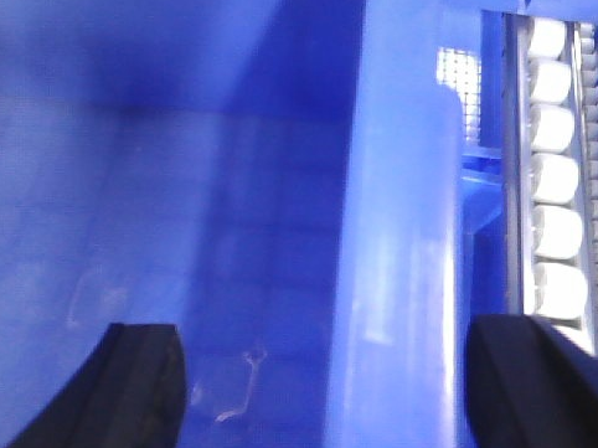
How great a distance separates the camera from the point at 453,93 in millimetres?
152

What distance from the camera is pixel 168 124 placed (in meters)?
0.32

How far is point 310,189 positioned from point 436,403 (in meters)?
0.20

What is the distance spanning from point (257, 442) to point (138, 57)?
7.14 inches

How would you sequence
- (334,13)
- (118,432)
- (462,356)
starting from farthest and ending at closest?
(334,13), (462,356), (118,432)

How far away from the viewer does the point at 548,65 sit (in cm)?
40.5

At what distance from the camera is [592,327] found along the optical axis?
1.156ft

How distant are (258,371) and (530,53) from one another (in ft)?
0.96

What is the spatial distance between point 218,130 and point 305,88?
52 mm

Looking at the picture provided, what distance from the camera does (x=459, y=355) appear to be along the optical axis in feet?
0.41

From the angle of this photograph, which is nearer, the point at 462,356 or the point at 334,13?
the point at 462,356

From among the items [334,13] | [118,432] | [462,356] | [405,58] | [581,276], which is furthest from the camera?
[581,276]

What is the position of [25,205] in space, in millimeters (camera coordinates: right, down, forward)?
(-133, -9, 304)

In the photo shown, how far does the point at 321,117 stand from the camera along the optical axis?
330 mm

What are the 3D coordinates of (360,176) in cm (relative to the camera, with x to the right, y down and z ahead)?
(1.4, -1.1, 14.0)

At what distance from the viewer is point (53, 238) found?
296 mm

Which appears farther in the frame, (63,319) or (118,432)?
(63,319)

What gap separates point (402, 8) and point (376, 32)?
0.037ft

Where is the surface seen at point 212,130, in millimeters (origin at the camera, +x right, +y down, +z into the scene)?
(-45, -49, 320)

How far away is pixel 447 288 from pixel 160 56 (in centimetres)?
20.4

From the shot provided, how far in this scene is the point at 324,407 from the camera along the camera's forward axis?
0.12m

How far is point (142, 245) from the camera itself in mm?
294
